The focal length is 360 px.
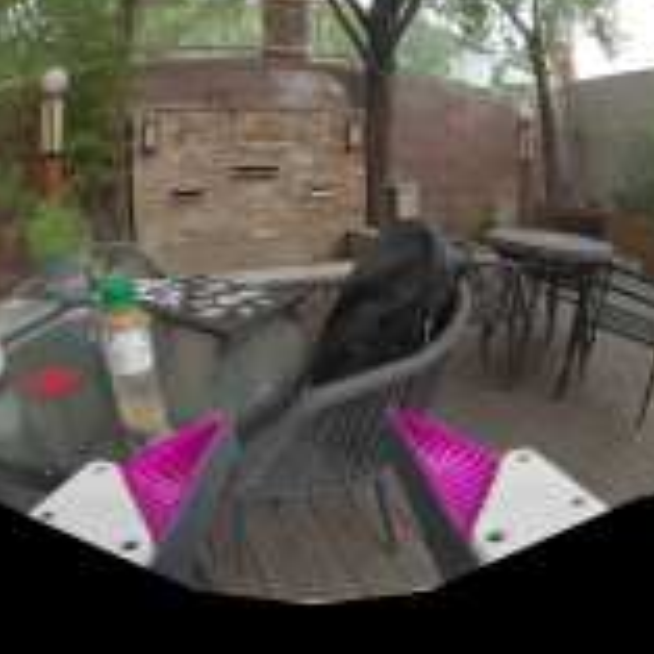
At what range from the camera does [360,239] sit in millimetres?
3820

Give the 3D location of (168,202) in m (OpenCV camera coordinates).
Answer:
(-1.514, -1.156, 3.099)

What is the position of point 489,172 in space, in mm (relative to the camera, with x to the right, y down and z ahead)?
(2536, -2272, 4840)

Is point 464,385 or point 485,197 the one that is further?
point 485,197

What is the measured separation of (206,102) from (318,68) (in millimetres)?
1292

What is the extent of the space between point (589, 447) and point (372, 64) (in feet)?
13.160

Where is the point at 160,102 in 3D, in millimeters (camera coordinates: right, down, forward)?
(-1565, -2050, 2664)

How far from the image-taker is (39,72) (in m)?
1.680

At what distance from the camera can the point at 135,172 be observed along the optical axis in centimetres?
283.5

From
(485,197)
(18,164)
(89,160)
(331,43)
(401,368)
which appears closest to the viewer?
(401,368)

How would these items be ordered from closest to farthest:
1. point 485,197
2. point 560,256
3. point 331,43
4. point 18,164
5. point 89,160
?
point 560,256, point 18,164, point 89,160, point 331,43, point 485,197

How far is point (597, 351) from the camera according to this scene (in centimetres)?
202.7

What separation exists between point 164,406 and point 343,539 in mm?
876

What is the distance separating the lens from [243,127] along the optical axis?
311.2 cm

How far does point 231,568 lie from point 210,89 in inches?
144.28

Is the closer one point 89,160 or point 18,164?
point 18,164

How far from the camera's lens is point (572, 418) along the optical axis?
145.0 centimetres

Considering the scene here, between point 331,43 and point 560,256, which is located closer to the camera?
point 560,256

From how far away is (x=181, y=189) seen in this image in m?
3.103

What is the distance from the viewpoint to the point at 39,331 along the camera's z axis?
1.945 ft

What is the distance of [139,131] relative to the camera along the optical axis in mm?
2690

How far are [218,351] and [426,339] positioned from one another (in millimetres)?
374

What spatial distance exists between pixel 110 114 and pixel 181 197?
1.135m
